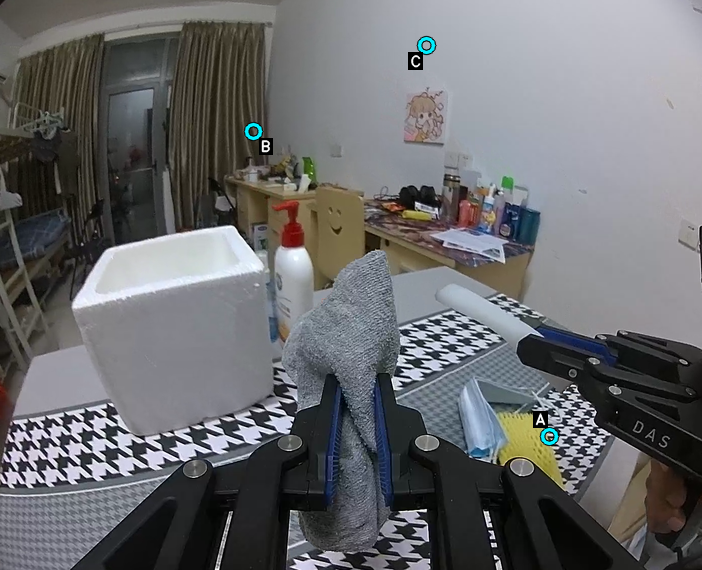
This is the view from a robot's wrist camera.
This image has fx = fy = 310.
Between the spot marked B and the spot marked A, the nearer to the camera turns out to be the spot marked A.
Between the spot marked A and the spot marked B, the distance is 387.6 cm.
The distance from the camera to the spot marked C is 131.4 cm.
